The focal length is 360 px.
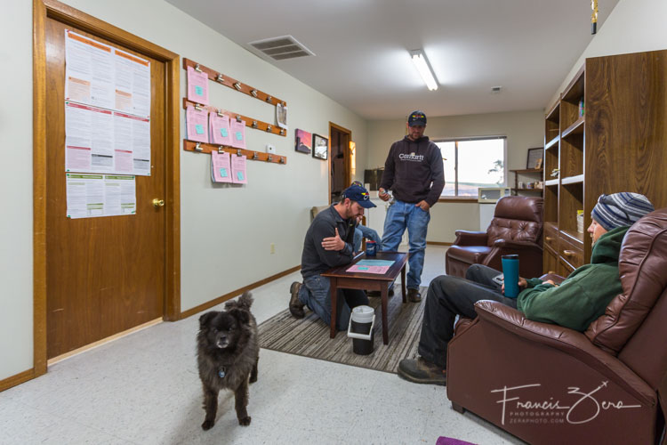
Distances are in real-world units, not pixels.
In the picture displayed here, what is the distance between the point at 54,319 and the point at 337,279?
166 cm

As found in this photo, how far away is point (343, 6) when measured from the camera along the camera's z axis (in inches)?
110

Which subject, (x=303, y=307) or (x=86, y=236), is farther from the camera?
(x=303, y=307)

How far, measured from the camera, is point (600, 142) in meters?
1.98

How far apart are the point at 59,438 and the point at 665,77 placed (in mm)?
3242

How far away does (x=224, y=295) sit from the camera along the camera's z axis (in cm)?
332

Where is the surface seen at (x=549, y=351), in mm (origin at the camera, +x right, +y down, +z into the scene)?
(723, 434, 1211)

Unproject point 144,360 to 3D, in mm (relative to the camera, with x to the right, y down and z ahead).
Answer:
(-1111, 813, 2123)

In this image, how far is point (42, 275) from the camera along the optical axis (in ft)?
6.31

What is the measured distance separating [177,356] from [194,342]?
0.22 m

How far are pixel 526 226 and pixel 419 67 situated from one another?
2069 mm

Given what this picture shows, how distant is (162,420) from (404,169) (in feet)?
8.70

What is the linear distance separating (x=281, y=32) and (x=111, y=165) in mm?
1873

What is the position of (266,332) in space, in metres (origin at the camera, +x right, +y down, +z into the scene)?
(-0.48, 0.78, 2.56)

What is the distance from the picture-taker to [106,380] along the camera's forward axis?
1.90 metres

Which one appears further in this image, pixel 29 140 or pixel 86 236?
pixel 86 236

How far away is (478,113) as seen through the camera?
656 centimetres

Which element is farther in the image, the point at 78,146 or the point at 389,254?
the point at 389,254

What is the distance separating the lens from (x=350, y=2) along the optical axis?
2.72m

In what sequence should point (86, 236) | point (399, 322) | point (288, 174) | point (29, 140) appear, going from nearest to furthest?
point (29, 140)
point (86, 236)
point (399, 322)
point (288, 174)

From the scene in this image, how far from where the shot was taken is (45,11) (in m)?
1.94

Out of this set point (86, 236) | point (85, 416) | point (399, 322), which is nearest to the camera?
point (85, 416)

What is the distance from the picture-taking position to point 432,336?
174cm
